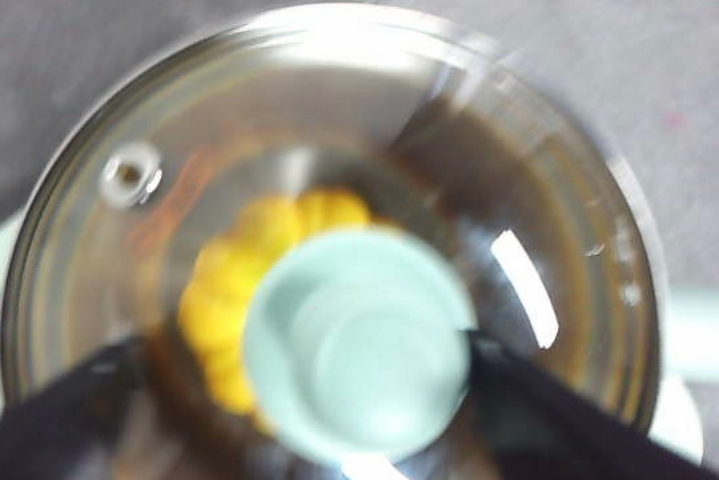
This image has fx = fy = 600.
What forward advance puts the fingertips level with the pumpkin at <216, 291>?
5 cm

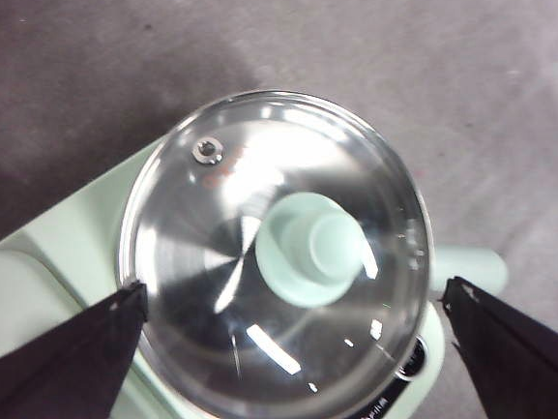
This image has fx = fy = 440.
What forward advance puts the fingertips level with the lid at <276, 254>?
6 cm

